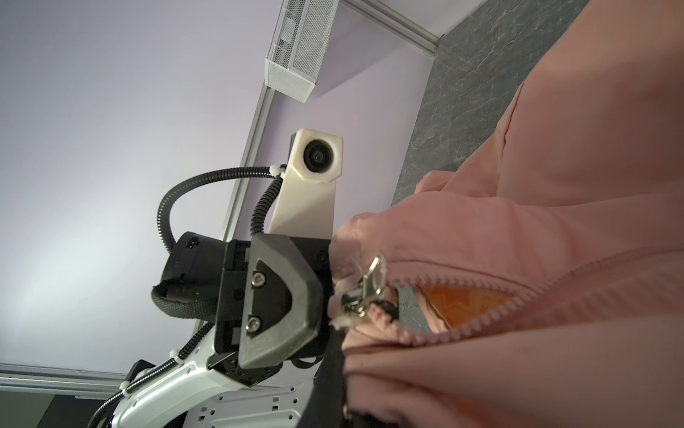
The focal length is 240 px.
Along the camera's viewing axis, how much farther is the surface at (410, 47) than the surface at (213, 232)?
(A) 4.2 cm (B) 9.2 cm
B

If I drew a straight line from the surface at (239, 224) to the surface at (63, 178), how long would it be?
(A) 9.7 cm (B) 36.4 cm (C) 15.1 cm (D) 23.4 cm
B

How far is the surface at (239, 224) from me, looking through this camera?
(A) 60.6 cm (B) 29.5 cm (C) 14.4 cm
A

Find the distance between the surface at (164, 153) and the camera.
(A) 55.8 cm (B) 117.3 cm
A

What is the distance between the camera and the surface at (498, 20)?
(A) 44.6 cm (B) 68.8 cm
A

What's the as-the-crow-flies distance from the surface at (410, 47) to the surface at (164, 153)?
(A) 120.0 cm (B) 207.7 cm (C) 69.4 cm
C

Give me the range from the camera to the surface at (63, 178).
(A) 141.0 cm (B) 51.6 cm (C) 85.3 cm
B

